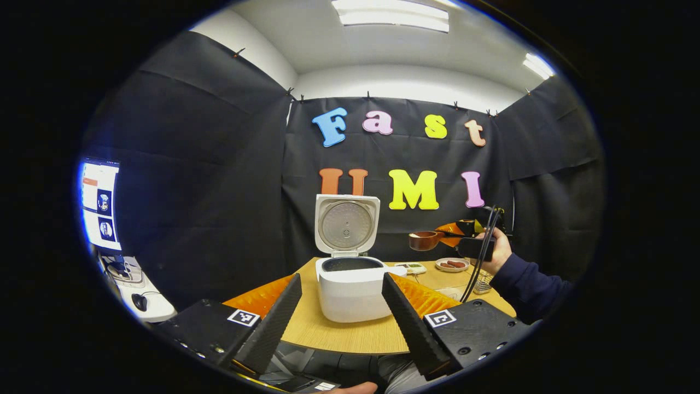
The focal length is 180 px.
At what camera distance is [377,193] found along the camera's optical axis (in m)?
1.125

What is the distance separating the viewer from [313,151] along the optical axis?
115.8 cm

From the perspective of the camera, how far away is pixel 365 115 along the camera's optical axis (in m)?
1.166

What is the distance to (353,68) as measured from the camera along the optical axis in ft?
5.262

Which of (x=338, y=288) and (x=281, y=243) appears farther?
(x=281, y=243)

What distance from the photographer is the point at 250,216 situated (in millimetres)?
849

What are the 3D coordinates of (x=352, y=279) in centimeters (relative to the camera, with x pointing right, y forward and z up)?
(0.7, 34.3, -19.5)

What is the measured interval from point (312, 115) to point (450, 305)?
140.2 centimetres

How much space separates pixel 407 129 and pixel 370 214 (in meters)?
0.904

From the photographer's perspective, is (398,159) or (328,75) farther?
(328,75)

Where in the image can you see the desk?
(350, 333)

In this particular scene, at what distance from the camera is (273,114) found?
3.161 ft

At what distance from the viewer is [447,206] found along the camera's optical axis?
105.6cm

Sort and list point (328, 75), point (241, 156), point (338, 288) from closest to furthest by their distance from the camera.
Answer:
point (338, 288) → point (241, 156) → point (328, 75)

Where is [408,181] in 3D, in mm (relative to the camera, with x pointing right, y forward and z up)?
(399, 1116, 138)

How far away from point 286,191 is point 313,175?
0.213 metres

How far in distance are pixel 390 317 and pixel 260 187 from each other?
0.952 meters

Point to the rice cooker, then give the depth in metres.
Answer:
[350,290], 0.330 metres

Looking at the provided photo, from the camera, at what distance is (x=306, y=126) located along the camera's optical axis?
1164 millimetres
